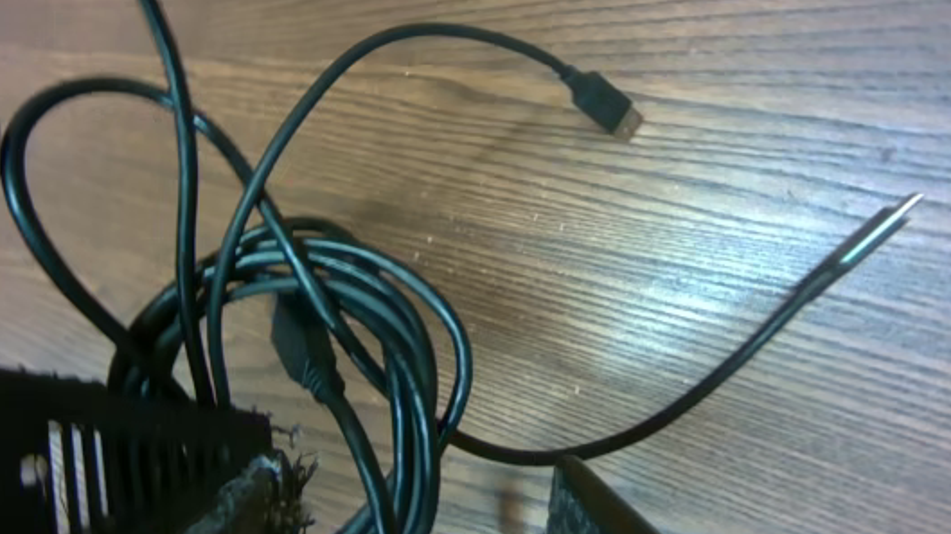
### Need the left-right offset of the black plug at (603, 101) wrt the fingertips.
right: 2.8 in

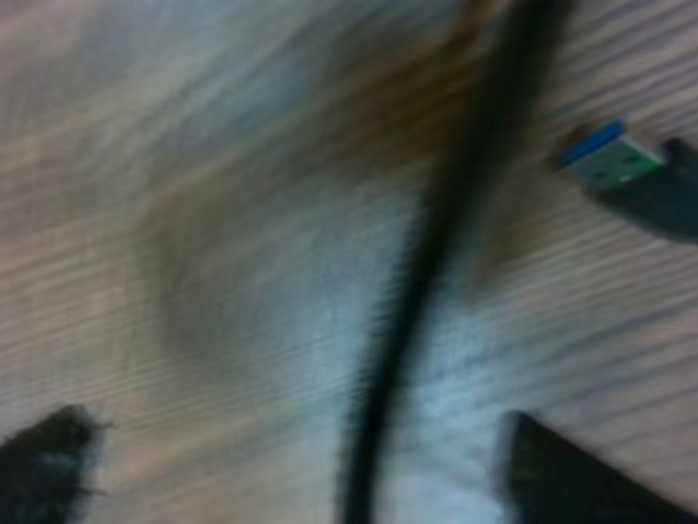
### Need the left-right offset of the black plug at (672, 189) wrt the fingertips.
right: 3.0 in

